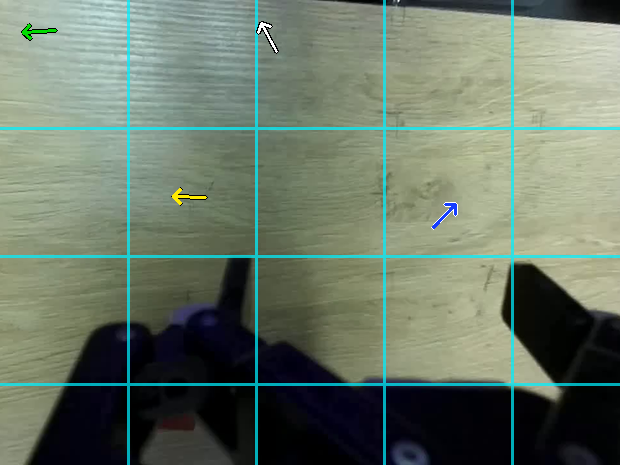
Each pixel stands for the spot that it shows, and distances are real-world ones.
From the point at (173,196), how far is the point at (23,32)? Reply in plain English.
Around 5.0 inches.

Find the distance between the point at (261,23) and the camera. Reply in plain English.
It's 12.3 inches away.

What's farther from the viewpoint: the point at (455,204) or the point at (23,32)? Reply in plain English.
The point at (455,204) is the more distant one.

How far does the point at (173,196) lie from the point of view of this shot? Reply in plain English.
Somewhere near 12.1 inches.

